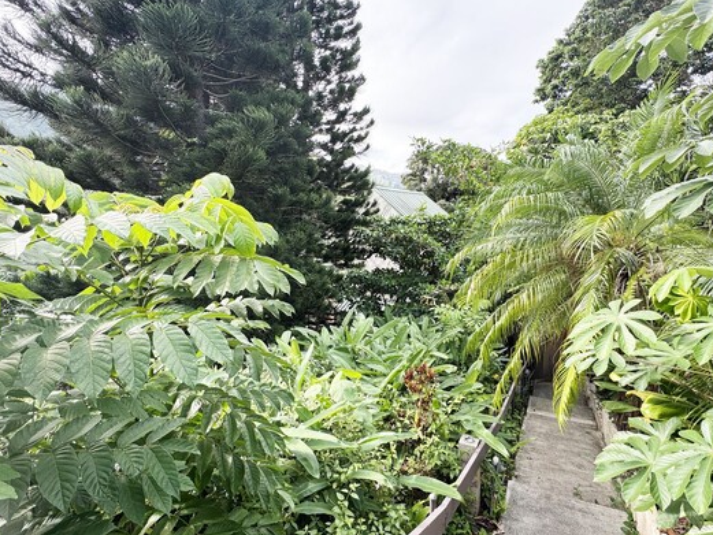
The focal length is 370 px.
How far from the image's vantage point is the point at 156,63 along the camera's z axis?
177 inches

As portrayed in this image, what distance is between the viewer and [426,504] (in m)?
1.82

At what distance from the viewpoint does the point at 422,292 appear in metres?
5.67

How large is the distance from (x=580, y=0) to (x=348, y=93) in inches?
290

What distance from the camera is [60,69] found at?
5.59m

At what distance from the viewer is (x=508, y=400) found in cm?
311

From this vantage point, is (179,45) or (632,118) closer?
(632,118)

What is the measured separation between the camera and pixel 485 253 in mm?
3788

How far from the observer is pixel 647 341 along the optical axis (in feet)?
5.27

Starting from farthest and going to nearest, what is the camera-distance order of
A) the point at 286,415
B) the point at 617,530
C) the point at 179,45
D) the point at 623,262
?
the point at 179,45
the point at 623,262
the point at 617,530
the point at 286,415

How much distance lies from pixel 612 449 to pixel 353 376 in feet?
4.34

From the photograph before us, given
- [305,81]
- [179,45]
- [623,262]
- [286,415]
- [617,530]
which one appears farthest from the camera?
[305,81]

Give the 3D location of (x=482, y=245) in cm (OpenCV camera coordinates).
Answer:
(131, -23, 371)

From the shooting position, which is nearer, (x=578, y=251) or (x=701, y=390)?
(x=701, y=390)

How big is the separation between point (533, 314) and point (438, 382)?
138 cm

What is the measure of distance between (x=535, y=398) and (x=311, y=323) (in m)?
3.72

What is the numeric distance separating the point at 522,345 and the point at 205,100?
5.91m

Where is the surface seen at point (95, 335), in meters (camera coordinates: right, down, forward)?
(-0.49, 0.13, 0.72)

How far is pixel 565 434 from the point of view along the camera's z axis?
12.3ft

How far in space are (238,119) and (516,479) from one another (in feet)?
17.2

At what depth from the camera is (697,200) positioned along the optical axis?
124 centimetres

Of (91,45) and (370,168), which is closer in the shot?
(91,45)

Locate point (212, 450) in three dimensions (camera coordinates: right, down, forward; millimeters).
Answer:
(-380, 489, 1005)
